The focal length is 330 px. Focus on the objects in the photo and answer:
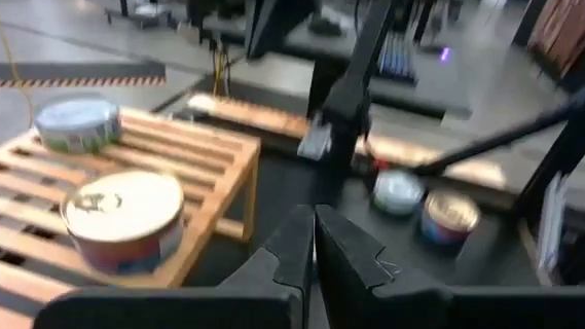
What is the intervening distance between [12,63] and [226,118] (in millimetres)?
3059

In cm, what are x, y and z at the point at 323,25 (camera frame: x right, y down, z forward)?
(9.6, -44.0, 104.6)

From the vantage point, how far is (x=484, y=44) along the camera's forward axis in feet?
16.48

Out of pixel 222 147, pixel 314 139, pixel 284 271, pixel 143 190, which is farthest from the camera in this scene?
pixel 314 139

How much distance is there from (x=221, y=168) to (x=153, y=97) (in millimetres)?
2504

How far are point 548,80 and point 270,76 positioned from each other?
11.159 feet

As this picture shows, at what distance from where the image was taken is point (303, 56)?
0.95 metres

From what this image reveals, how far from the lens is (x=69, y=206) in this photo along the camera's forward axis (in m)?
0.24

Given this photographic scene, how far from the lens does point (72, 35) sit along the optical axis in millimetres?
3453

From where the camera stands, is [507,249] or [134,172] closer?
[134,172]

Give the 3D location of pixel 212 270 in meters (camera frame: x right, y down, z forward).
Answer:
(-0.106, 0.141, 0.438)

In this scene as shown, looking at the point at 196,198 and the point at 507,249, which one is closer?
the point at 196,198

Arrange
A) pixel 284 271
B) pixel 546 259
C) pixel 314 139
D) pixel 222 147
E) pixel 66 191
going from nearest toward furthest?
1. pixel 284 271
2. pixel 66 191
3. pixel 222 147
4. pixel 546 259
5. pixel 314 139

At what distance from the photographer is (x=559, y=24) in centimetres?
400.4

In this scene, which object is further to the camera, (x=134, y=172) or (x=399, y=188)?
(x=399, y=188)

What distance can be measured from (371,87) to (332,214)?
2.951 feet

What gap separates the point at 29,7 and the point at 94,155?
5.14m

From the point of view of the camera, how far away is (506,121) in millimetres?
2989

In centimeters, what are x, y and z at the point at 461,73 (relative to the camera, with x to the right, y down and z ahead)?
(58.0, -31.4, 115.2)

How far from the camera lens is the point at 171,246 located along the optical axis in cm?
24.8

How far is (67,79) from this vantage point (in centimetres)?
264.6

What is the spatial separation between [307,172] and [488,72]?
4266mm

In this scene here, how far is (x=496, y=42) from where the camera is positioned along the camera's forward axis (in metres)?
5.06
